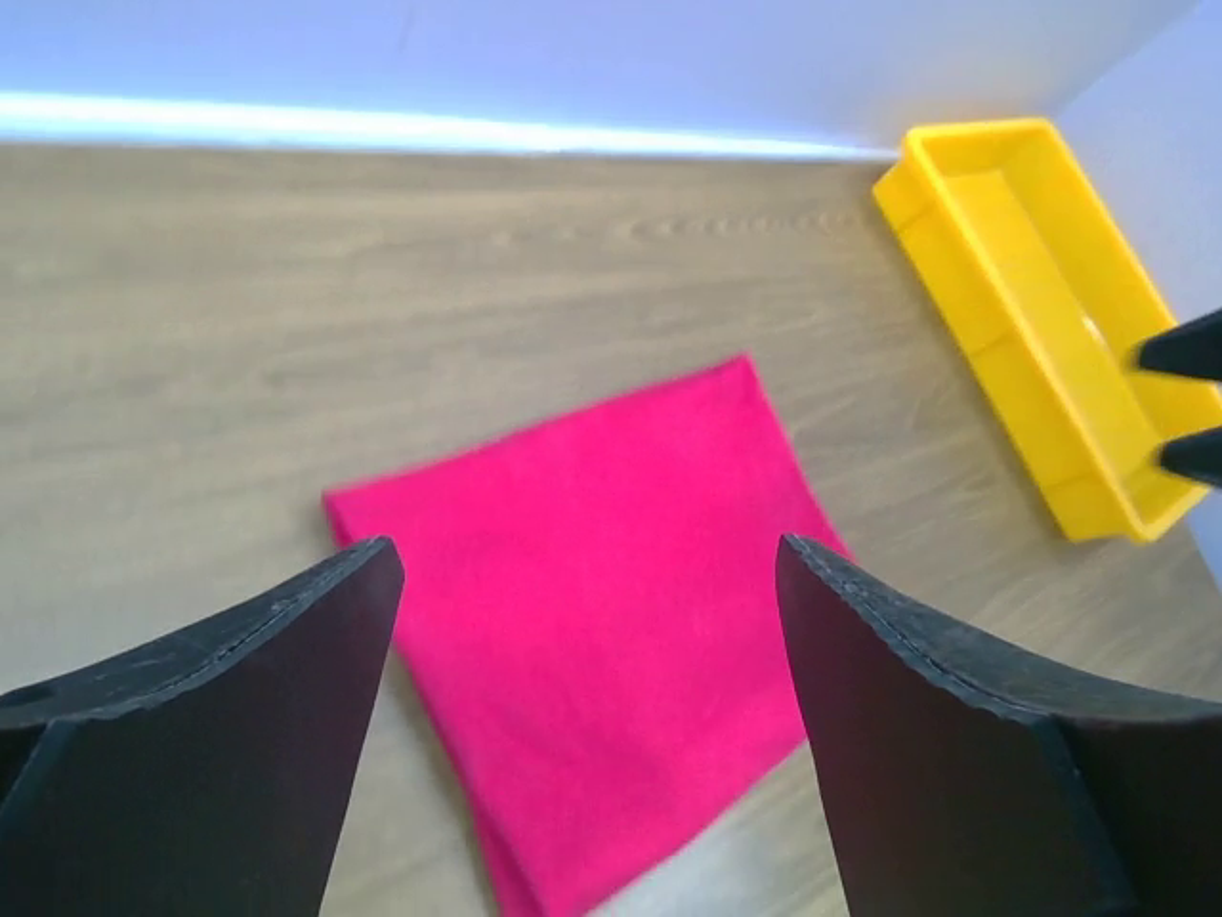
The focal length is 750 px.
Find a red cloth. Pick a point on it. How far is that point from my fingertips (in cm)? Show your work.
Where the fingertips would meet: pixel (586, 551), depth ≈ 14.9 cm
Red cloth: pixel (587, 631), depth ≈ 37.5 cm
Forward = object depth - fingertip depth = 37.5 - 14.9 = 22.6 cm
Right of the fingertips ≈ -0.9 cm
Down from the fingertips ≈ 6.5 cm
Total distance = sqrt(forward^2 + right^2 + down^2) = sqrt(22.6^2 + (-0.9)^2 + 6.5^2) = 23.5 cm
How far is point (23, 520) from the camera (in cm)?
29.9
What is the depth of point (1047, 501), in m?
0.606
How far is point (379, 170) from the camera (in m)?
0.433
